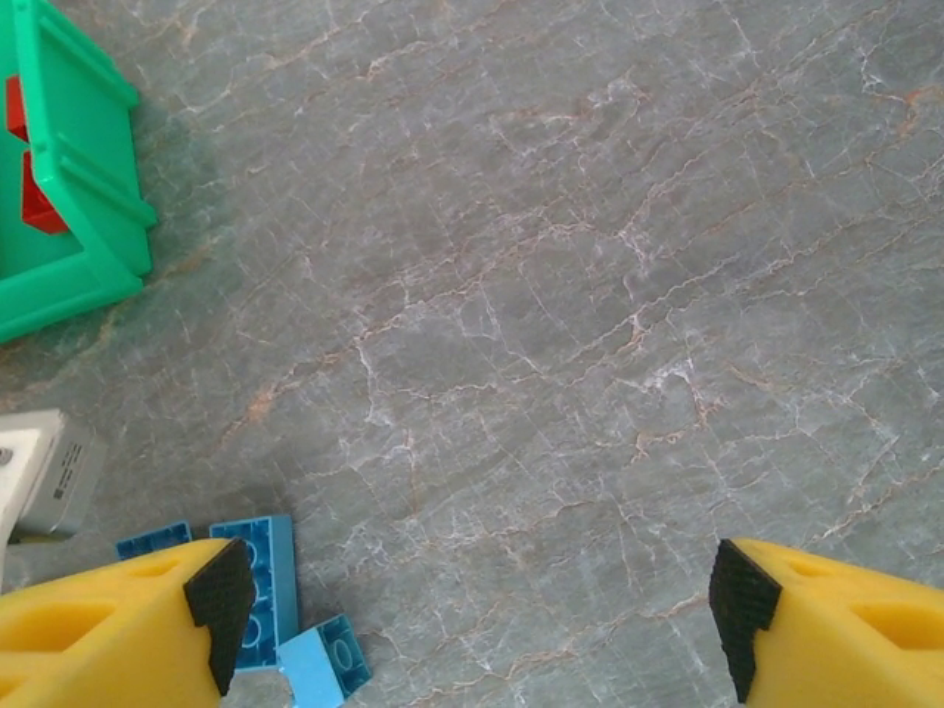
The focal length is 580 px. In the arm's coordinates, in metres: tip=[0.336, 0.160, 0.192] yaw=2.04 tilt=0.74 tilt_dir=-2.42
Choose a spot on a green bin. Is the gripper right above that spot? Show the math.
Green bin: pixel (67, 192)
Going straight down, the gripper lands at: (565, 524)
Offset right in the image ≈ -0.221 m
Offset up in the image ≈ 0.151 m
Image right, in the arm's axes = (cos(yaw), sin(yaw)) = (cos(2.04), sin(2.04)) = (-0.452, 0.892)
Image up, in the arm's axes = (-sin(yaw), cos(yaw)) = (-0.892, -0.452)
Move = offset right × image right + offset up × image up = -0.221 × (-0.452, 0.892) + 0.151 × (-0.892, -0.452) = (-0.035, -0.265) m
New position = tip + move = (0.336, 0.160) + (-0.035, -0.265) = (0.301, -0.105) m
Distance to move = √((-0.035)² + (-0.265)²) = 0.267 m
Lined up (within 0.02 m)? 0.267 ≥ 0.02, so no
